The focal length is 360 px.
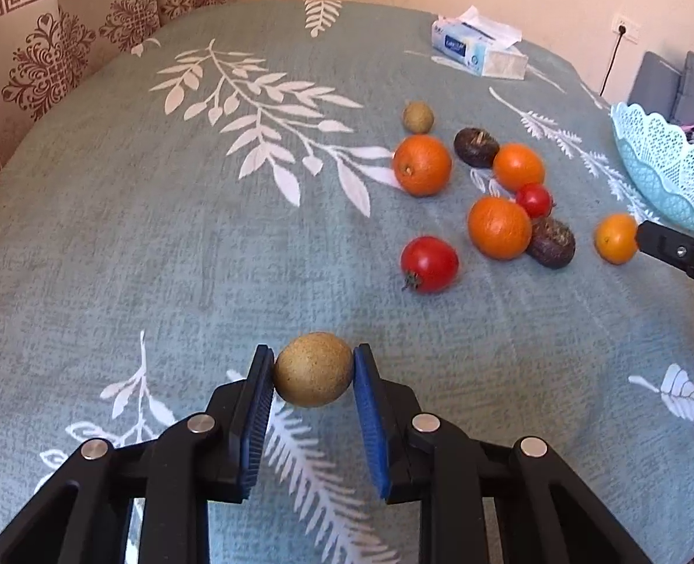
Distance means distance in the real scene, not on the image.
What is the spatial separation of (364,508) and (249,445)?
0.228 ft

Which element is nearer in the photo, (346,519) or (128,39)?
(346,519)

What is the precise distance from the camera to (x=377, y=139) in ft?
0.878

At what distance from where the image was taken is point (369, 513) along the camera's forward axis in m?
0.114

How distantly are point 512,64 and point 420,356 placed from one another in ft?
1.476

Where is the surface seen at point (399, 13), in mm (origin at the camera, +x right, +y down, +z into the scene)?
(103, -462, 492)

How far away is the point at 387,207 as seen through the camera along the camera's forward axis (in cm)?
22.0

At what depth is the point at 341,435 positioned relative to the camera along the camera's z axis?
0.135 metres

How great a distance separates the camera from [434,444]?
0.239 feet

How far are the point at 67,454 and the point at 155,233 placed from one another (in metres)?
0.128

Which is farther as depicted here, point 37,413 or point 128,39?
point 128,39

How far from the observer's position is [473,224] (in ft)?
0.645

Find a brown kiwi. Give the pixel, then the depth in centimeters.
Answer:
(312, 369), 11.0 centimeters

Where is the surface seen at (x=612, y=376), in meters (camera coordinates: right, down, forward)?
(0.154, 0.056, 0.160)

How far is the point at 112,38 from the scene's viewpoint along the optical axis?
15.36 inches

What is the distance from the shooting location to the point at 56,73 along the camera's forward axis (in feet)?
0.811

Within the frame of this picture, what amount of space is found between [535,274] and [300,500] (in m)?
0.176

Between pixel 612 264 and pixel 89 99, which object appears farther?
pixel 89 99
